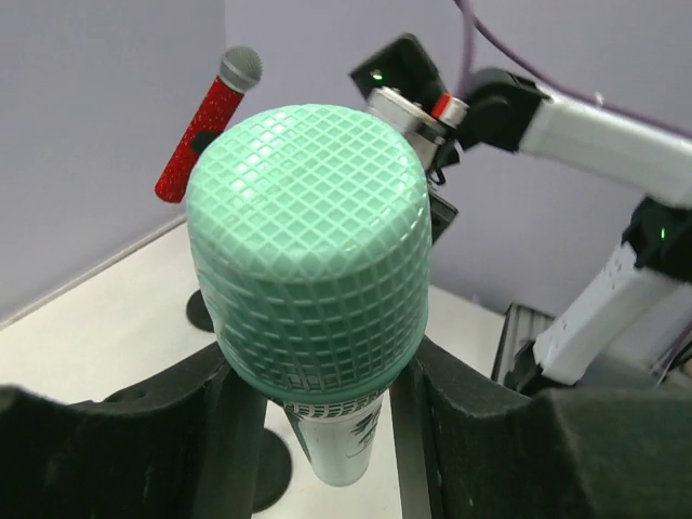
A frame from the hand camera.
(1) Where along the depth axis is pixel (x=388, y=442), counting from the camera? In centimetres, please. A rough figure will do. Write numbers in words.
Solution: Sixty-one centimetres.
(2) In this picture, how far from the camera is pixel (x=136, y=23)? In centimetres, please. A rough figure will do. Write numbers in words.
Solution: Sixty-seven centimetres.
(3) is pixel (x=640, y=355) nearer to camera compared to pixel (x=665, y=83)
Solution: No.
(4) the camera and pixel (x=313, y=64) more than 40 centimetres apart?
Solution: Yes.
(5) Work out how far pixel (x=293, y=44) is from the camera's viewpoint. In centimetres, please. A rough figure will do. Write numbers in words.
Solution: Eighty-two centimetres.
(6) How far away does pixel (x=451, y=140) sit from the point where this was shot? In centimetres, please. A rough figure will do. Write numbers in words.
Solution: Thirty-eight centimetres.
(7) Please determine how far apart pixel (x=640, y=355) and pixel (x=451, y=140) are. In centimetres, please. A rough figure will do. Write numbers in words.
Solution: Seventy-two centimetres.
